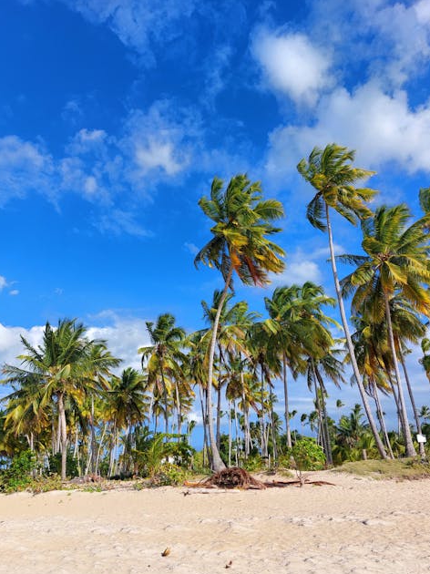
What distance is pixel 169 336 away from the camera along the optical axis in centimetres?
2786

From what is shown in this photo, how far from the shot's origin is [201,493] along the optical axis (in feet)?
43.4

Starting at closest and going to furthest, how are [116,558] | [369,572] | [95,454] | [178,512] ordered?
[369,572] < [116,558] < [178,512] < [95,454]

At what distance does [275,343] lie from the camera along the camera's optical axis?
25.2 m

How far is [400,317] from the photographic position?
2323 cm

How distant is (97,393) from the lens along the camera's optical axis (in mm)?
25799

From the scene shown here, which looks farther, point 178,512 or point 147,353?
point 147,353

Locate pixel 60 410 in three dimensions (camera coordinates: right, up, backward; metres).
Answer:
(-8.53, -6.81, -22.45)

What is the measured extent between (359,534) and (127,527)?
4.77m

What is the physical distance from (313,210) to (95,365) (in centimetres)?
1594

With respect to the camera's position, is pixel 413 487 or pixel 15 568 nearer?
pixel 15 568

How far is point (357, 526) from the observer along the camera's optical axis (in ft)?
25.0

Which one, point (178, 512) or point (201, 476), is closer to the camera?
point (178, 512)

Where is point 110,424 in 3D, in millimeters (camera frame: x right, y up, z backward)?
(-12024, -15806, -46824)

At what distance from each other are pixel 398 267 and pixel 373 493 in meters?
9.98

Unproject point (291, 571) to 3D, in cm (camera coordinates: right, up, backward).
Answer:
(102, -378, -537)

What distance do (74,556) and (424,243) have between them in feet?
63.9

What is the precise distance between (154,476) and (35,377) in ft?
35.1

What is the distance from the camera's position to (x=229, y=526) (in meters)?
8.27

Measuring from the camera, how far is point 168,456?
17.2 m

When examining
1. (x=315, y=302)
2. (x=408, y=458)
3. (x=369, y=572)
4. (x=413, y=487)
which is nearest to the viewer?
(x=369, y=572)

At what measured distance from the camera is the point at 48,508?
13426mm

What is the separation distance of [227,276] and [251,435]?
39.0 m
